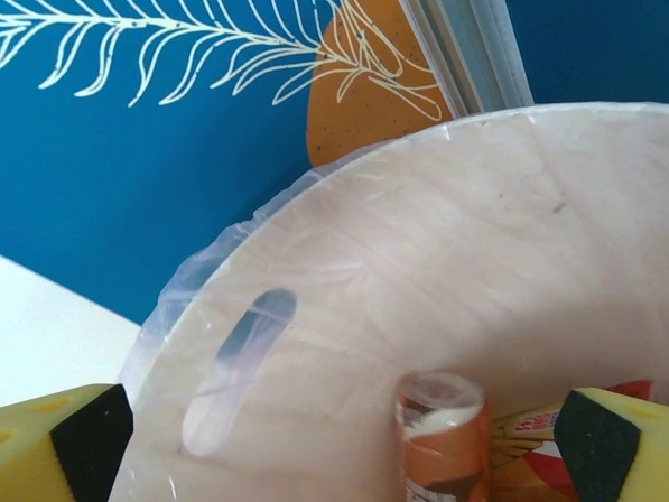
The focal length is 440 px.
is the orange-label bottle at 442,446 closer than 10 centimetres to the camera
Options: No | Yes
No

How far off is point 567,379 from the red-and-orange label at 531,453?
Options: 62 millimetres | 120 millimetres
62 millimetres

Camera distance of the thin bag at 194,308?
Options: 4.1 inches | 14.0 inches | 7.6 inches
7.6 inches

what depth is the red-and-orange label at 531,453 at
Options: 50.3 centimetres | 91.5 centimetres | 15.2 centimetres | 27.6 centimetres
27.6 centimetres

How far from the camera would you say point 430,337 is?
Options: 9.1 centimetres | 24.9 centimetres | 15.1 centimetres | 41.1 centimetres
24.9 centimetres

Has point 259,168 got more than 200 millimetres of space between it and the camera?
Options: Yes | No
Yes

